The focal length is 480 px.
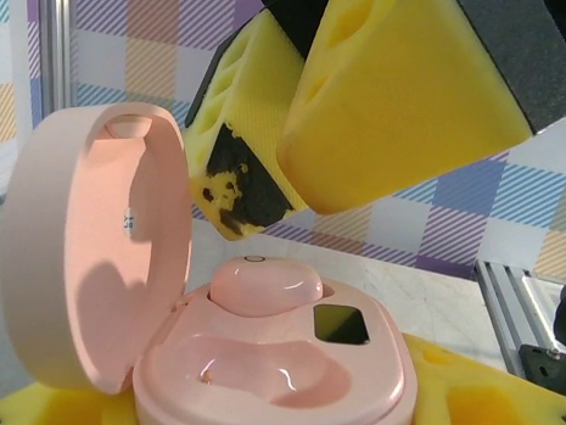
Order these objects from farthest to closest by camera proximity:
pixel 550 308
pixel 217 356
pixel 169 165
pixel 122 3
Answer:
pixel 122 3
pixel 550 308
pixel 169 165
pixel 217 356

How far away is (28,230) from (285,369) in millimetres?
36

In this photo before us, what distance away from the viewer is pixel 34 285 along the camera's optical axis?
0.050 meters

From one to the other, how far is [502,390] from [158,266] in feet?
0.185

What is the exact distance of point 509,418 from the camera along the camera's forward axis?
0.208 ft

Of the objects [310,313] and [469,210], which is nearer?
[310,313]

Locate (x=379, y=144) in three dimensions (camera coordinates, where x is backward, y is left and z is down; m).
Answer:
(-0.075, -0.015, -0.011)

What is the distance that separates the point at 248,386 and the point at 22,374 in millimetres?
447

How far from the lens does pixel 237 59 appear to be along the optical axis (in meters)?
0.127

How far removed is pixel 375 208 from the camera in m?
0.773

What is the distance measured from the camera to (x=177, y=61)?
75.1 cm

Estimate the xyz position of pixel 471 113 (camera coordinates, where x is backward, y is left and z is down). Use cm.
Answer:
(-7.2, -2.9, -1.5)

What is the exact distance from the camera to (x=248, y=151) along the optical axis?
11.0 centimetres

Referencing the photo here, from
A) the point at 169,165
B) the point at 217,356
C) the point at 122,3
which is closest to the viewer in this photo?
the point at 217,356

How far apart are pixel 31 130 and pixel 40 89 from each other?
72 millimetres

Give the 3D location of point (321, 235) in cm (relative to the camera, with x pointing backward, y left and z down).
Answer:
(-81.0, -6.5, 3.8)

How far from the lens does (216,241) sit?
2.289 feet

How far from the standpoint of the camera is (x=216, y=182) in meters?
0.103

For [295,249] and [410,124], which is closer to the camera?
[410,124]

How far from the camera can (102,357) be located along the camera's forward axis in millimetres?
59

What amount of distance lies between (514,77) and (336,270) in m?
0.611

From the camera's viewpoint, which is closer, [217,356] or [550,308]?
[217,356]

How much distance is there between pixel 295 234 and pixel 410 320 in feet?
0.923
